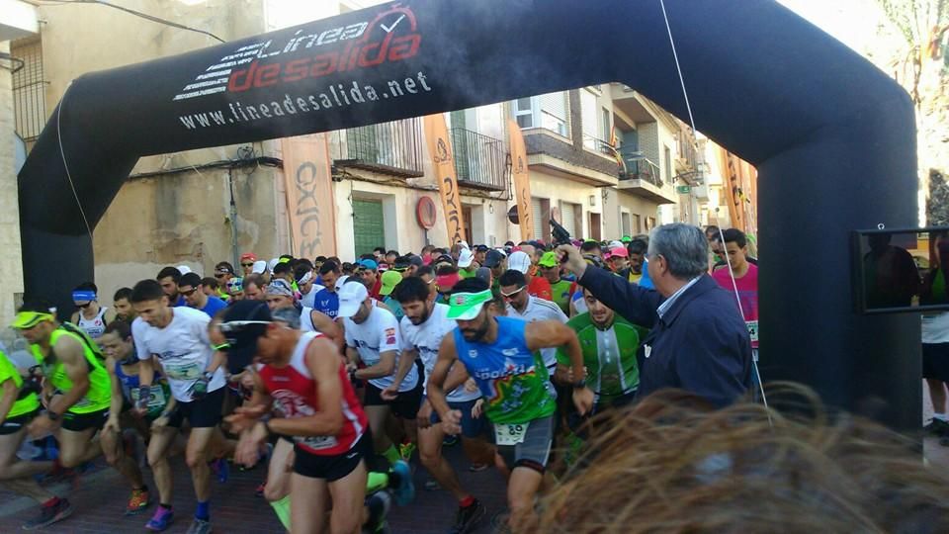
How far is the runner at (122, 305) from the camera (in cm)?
647.7
